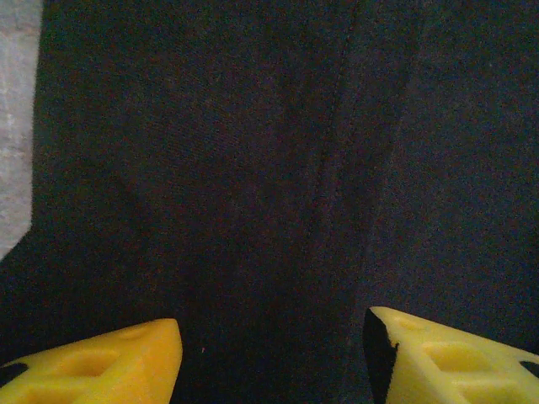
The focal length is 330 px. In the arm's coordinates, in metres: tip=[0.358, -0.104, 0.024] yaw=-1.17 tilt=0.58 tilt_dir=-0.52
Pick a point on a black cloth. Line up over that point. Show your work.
Black cloth: at (261, 172)
Spot straight below the gripper: (253, 310)
Error right in the picture ~ 0.004 m
Error up in the picture ~ 0.043 m
Picture right, in the arm's axes = (cos(yaw), sin(yaw)) = (cos(-1.17), sin(-1.17)) = (0.390, -0.921)
Picture up, in the arm's axes = (-sin(yaw), cos(yaw)) = (0.921, 0.390)
Move = error right * picture right + error up * picture up = 0.004 * (0.390, -0.921) + 0.043 * (0.921, 0.390) = (0.041, 0.013) m
New position = tip + move = (0.358, -0.104) + (0.041, 0.013) = (0.399, -0.091) m
Distance to move = sqrt(0.041**2 + 0.013**2) = 0.043 m
Lined up already (within 0.02 m)? 0.043 >= 0.02, so no
